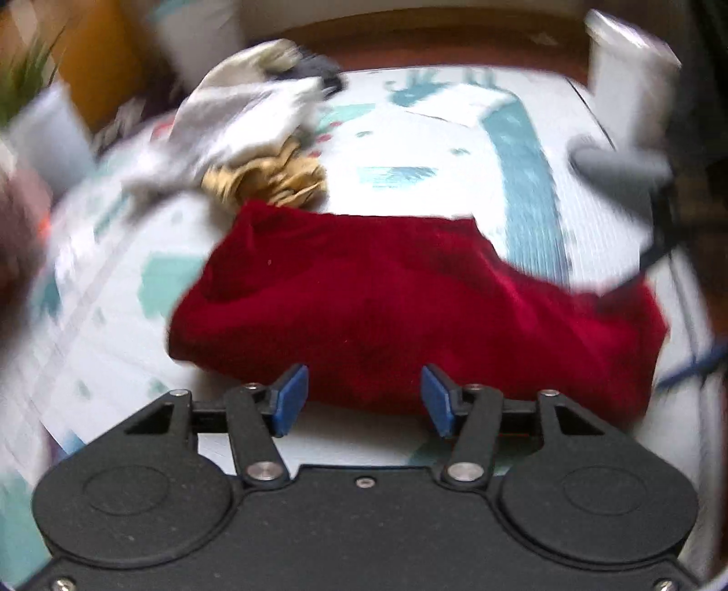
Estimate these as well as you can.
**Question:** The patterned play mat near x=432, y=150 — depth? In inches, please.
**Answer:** I'd estimate 16.4 inches.

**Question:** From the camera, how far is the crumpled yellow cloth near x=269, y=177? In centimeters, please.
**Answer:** About 37.9 centimeters.

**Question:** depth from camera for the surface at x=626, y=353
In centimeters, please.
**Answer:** That's 16.5 centimeters.

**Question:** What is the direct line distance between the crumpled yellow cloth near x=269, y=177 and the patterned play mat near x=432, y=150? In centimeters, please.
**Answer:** My estimate is 21.3 centimeters.

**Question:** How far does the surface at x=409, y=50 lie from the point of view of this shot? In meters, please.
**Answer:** Roughly 0.787 meters from the viewpoint.

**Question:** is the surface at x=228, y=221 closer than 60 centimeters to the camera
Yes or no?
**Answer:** yes

